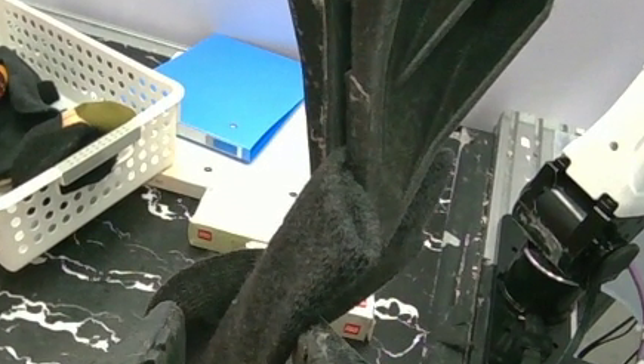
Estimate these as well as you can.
1. Tell me the distance between the point at (x=430, y=293) and the point at (x=293, y=135). Report lengths in meters. Just the number.
0.225
2. How far apart are the point at (x=496, y=317) and the point at (x=434, y=244) in real space, point to point (meters)? Just the number.
0.099
3. How far is the point at (x=182, y=352) to the point at (x=444, y=224) (meters)? Just the number.
0.555
4. How far back from the lens is the point at (x=496, y=317) (meters)? Just the number.
0.568
5. What's the distance from my viewpoint to the point at (x=444, y=224) (meters)? Just the number.
0.666
6. Estimate how far from the lens the point at (x=624, y=341) is. Report lengths in meters. Just the number.
0.587
